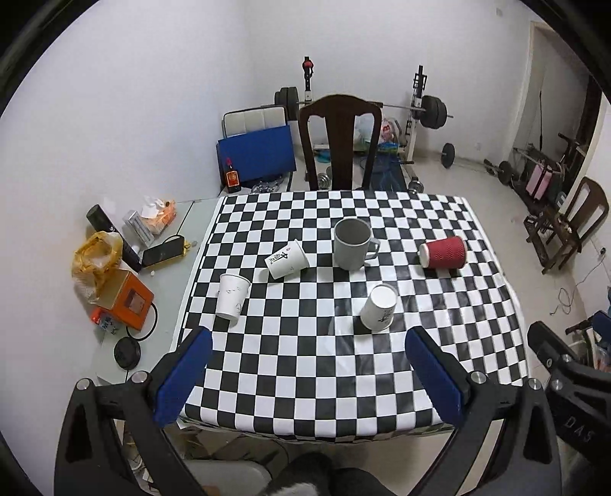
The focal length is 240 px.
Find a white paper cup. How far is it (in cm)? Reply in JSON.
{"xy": [289, 259], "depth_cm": 51.9}
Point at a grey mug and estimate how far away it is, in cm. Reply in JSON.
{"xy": [353, 247], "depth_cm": 48.5}
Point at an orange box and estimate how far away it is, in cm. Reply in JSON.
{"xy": [126, 298], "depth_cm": 43.4}
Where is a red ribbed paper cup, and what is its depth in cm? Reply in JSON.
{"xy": [442, 253], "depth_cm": 49.4}
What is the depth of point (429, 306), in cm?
47.9
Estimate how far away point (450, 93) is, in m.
1.579
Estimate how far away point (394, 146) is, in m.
1.822
